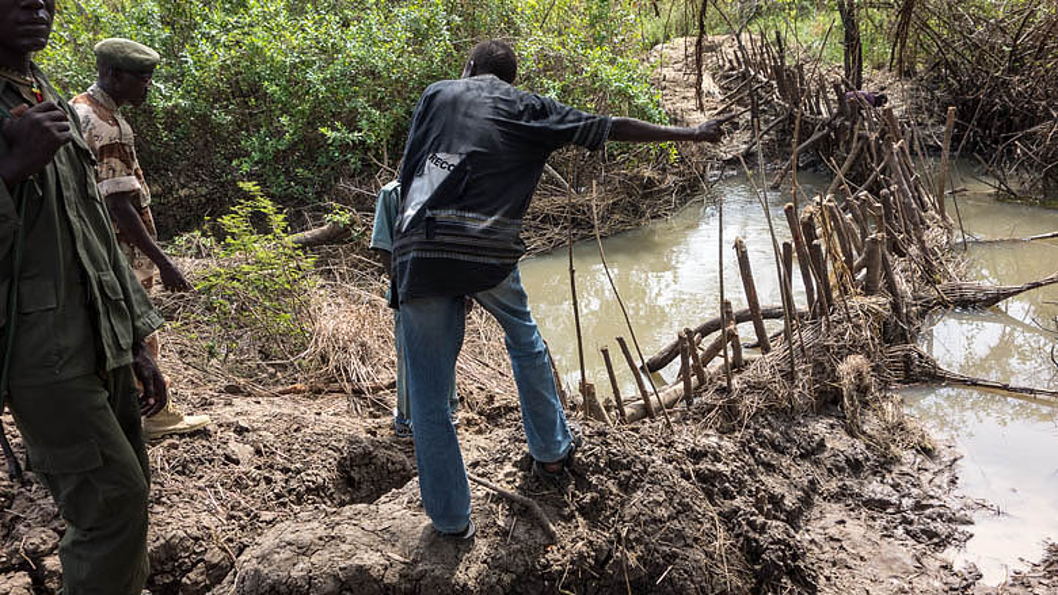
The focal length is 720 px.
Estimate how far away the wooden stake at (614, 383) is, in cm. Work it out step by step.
Edges: (604, 346), (623, 419)
True size ≈ 35.5 cm
Size in pixels = √((623 − 604)² + (419 − 346)²) = 75 px
Depth = focal length × true size ÷ size in pixels = 720 × 35.5 ÷ 75 = 340.8 cm
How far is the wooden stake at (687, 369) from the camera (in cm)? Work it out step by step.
Edges: (684, 330), (688, 407)
True size ≈ 38.2 cm
Size in pixels = √((688 − 684)² + (407 − 330)²) = 77 px
Depth = focal length × true size ÷ size in pixels = 720 × 38.2 ÷ 77 = 357.2 cm
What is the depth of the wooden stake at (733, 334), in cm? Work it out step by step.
Edges: (728, 300), (738, 368)
True size ≈ 35.8 cm
Size in pixels = √((738 − 728)² + (368 − 300)²) = 69 px
Depth = focal length × true size ÷ size in pixels = 720 × 35.8 ÷ 69 = 373.6 cm
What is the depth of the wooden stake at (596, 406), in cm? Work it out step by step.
Edges: (585, 382), (605, 423)
True size ≈ 21.1 cm
Size in pixels = √((605 − 585)² + (423 − 382)²) = 46 px
Depth = focal length × true size ÷ size in pixels = 720 × 21.1 ÷ 46 = 330.3 cm
